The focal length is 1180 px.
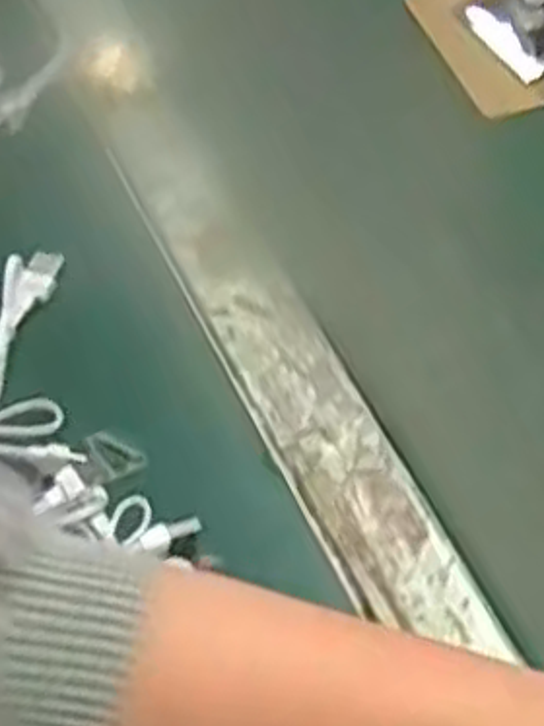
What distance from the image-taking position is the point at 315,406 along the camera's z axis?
457 millimetres

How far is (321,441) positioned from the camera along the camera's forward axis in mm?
448

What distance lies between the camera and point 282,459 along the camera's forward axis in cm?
44.3

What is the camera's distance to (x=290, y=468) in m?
0.441

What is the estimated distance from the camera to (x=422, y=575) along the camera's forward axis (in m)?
0.416

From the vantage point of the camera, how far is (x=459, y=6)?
0.585 m

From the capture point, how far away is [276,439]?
448 millimetres

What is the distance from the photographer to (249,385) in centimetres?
46.3
